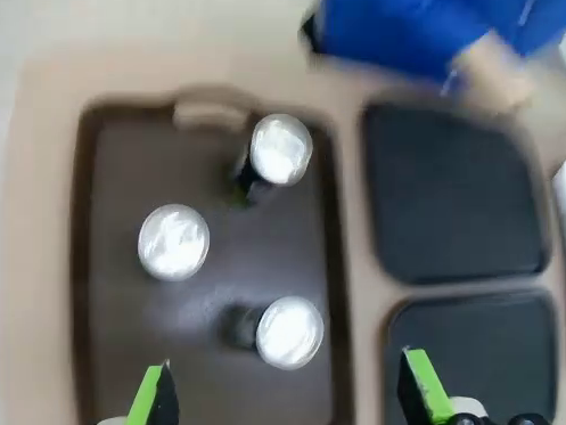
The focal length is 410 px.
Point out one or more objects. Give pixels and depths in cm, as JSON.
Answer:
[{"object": "brown tray", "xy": [122, 338], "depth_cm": 37.4}]

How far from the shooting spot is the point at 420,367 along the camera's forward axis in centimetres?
11.8

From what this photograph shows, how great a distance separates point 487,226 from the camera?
54.3 cm

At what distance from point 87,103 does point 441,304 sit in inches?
19.20

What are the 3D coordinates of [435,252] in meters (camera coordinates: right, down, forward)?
(0.196, 0.049, 0.504)

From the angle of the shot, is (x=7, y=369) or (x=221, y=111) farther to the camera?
(x=221, y=111)

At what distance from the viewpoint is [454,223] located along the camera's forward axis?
52.4cm

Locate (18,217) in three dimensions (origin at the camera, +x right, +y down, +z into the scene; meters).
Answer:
(-0.275, 0.001, 0.369)

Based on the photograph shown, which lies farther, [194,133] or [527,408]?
[527,408]

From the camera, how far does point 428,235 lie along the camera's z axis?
0.506m

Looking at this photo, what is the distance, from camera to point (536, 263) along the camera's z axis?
0.561 m

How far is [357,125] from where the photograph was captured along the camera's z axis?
0.514 m

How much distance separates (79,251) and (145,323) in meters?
0.097

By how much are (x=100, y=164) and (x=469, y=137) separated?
0.504m

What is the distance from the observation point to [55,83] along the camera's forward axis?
410mm

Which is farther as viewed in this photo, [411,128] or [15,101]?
[411,128]

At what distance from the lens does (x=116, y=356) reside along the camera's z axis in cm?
36.9

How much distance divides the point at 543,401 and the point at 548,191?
1.138 feet
